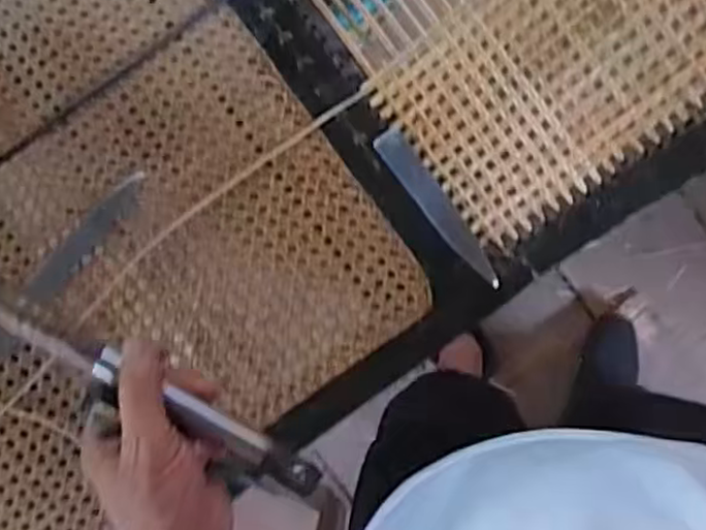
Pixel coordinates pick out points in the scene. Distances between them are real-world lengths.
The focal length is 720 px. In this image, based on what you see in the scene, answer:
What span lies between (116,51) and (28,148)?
10.4 cm

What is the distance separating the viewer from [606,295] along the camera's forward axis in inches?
50.51

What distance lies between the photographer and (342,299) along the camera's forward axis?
0.57 meters

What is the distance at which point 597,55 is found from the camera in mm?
496

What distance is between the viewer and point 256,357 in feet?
1.86

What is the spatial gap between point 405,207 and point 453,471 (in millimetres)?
198

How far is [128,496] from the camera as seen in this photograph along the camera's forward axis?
42.1 cm

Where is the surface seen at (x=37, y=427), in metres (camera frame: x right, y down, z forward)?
(-0.245, 0.124, 0.579)

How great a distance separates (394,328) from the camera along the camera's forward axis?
56.3 cm

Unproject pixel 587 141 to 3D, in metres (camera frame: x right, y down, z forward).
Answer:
(0.173, -0.092, 0.522)

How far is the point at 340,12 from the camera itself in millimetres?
561

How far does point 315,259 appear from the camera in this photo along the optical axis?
56.5 cm

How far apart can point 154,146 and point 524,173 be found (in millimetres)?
290

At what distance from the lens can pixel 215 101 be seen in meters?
0.57

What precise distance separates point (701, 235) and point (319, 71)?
0.96 m

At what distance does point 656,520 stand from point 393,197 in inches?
11.84

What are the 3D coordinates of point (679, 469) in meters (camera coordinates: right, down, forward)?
(0.168, 0.104, 0.376)

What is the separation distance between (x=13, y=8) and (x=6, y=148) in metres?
0.11
